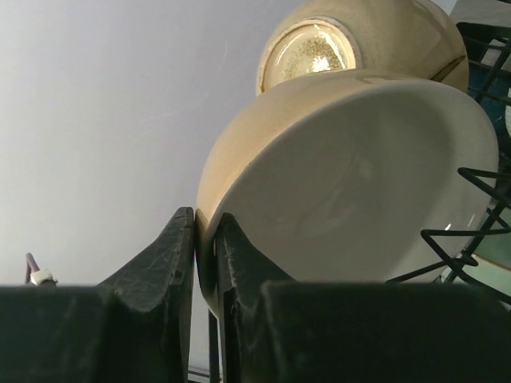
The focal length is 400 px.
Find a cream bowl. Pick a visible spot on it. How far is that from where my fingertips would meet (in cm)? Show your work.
Where the fingertips would meet: pixel (205, 217), depth: about 14.9 cm
Cream bowl: pixel (367, 26), depth: about 18.0 cm
Forward = object depth - fingertip depth = 18.0 - 14.9 = 3.1 cm
Right of the fingertips: about 7.4 cm
Down from the fingertips: about -8.3 cm
Distance = sqrt(forward^2 + right^2 + down^2) = sqrt(3.1^2 + 7.4^2 + (-8.3)^2) = 11.5 cm
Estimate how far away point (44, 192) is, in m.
0.773
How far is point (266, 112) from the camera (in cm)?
13.1
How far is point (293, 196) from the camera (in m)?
0.176
